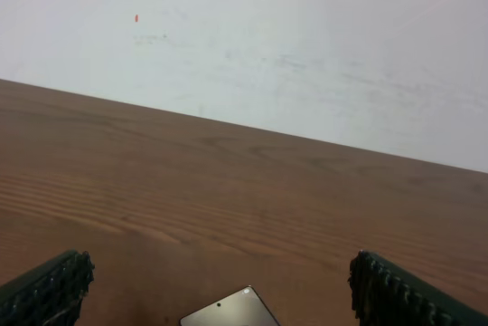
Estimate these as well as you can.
Q: What's the left/right, up/down, in/out move that gets the jaws onto the phone?
A: Right 1.7 centimetres; down 15.5 centimetres; forward 10.1 centimetres
